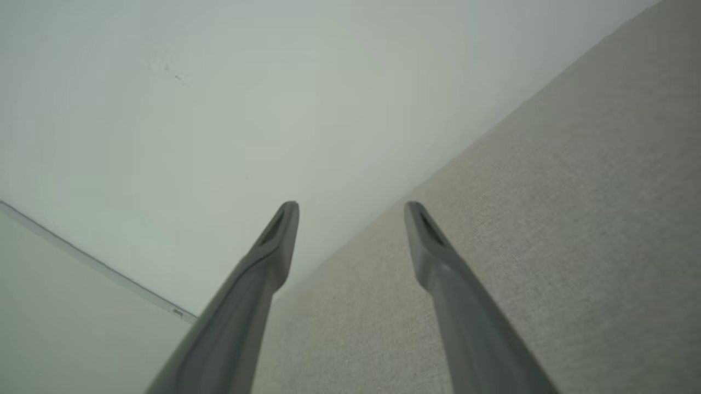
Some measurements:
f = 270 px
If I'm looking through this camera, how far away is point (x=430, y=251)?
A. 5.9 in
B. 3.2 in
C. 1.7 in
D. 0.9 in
B. 3.2 in
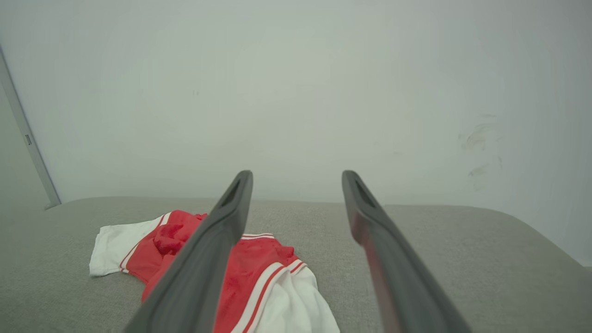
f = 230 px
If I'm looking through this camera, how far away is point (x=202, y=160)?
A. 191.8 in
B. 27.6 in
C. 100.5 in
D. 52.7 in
B. 27.6 in
